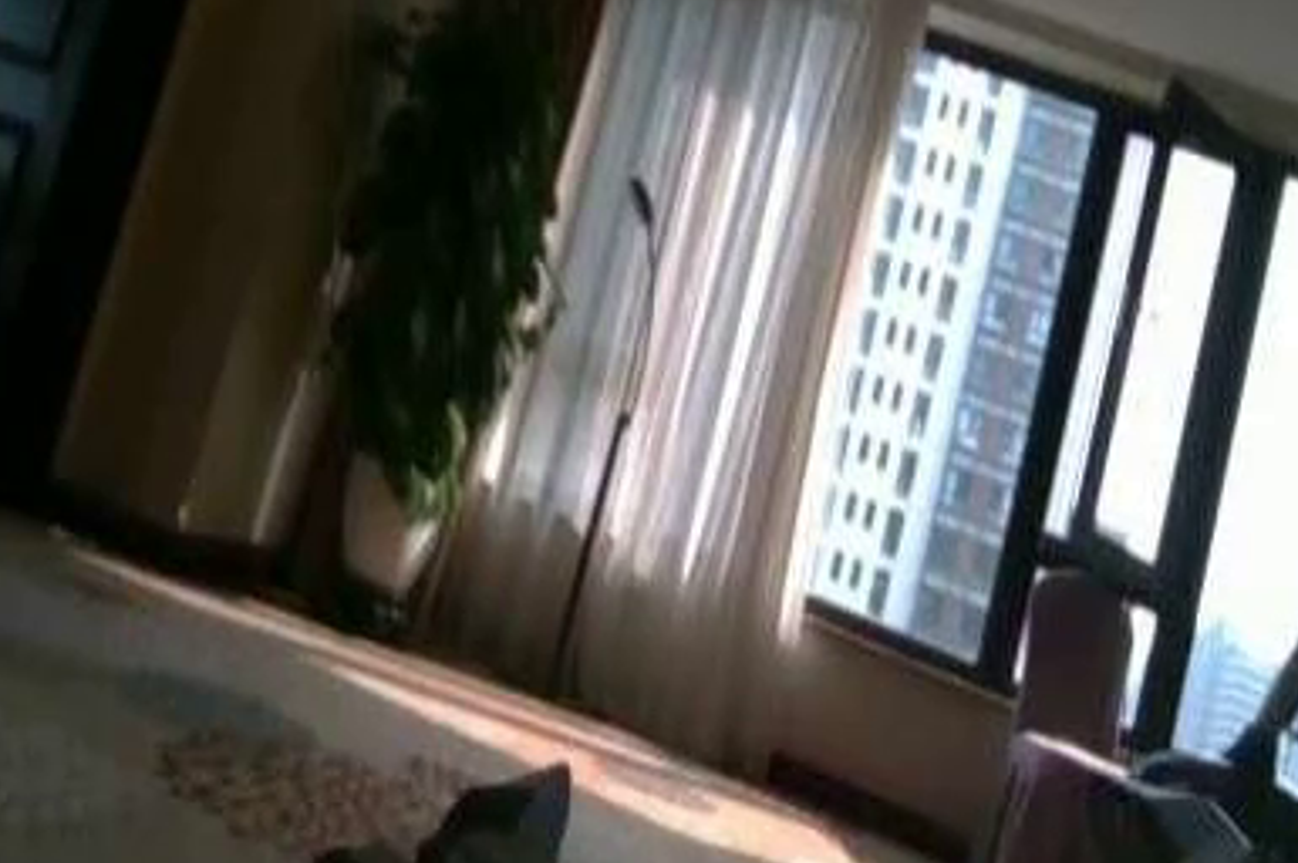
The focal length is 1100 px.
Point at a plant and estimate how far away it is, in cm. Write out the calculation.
Pixel: (450, 203)
Opposite edges: (340, 246), (548, 268)
Size in pixels = √((548 − 340)² + (268 − 246)²) = 209 px
True size ≈ 63.5 cm
Depth = focal length × true size ÷ size in pixels = 1100 × 63.5 ÷ 209 = 334.2 cm
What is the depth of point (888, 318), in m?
4.238
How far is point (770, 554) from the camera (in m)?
3.892
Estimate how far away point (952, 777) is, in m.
3.809
